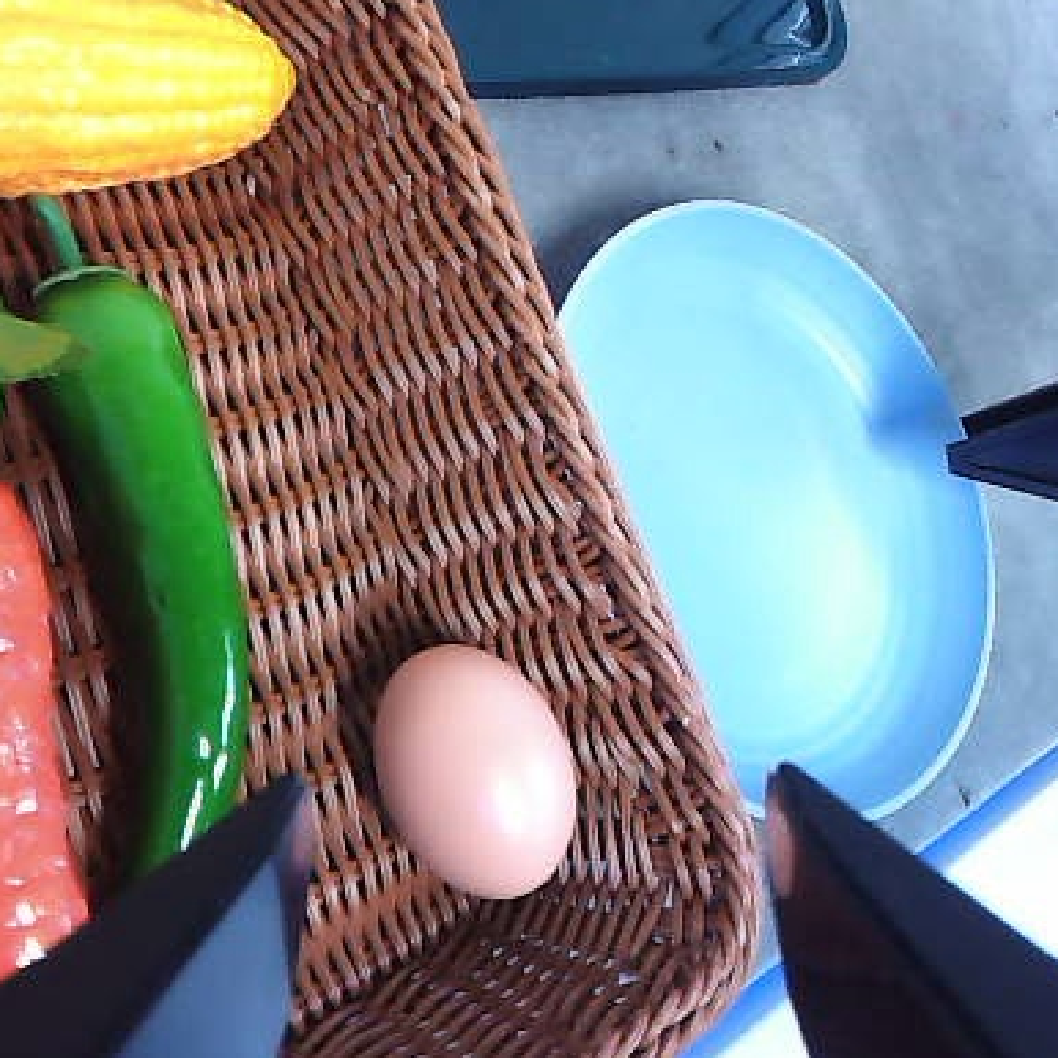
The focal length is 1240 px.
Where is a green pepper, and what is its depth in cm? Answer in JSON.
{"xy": [121, 415], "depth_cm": 25.5}
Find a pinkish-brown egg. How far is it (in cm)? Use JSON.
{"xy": [475, 766], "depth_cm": 28.0}
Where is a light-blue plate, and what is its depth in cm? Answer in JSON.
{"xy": [774, 409], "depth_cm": 44.1}
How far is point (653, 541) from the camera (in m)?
0.392
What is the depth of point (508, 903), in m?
0.313
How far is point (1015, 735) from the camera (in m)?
0.481
